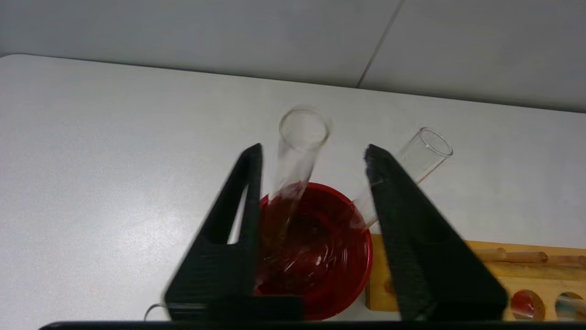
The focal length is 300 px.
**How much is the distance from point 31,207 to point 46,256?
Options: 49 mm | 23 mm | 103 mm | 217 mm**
49 mm

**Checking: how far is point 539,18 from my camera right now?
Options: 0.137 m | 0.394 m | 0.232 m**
0.232 m

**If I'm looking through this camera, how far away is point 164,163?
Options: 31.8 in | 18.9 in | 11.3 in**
11.3 in

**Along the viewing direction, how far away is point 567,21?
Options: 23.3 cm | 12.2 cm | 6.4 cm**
23.3 cm

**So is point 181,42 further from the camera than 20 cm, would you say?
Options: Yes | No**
Yes

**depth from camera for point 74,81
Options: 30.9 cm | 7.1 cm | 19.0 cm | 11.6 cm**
30.9 cm

